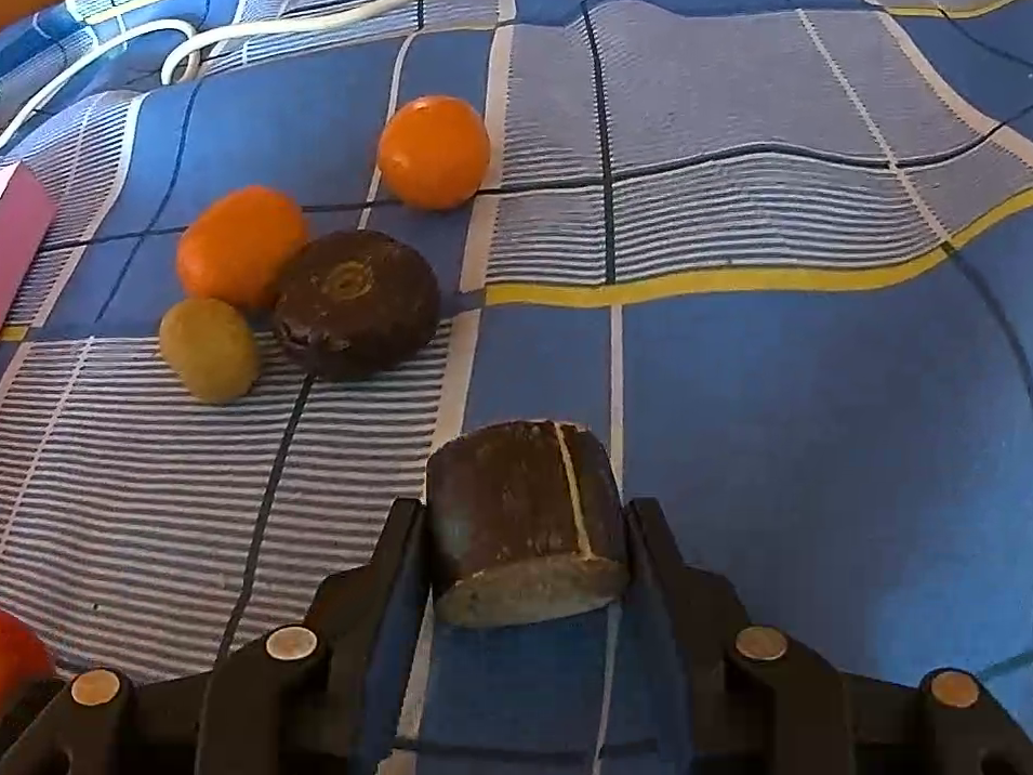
**How much is the width of the short dark brown cylinder at x=522, y=499 (centimeters)? Round it.**
3 centimetres

**Can you tell me whether the kiwi at x=203, y=332 or the short dark brown cylinder at x=522, y=499 is closer to the camera?**
the short dark brown cylinder

**What's the spatial distance between the kiwi at x=203, y=332 and the blue checked cloth at x=984, y=313 (centimeters)? Round it.**
20 centimetres

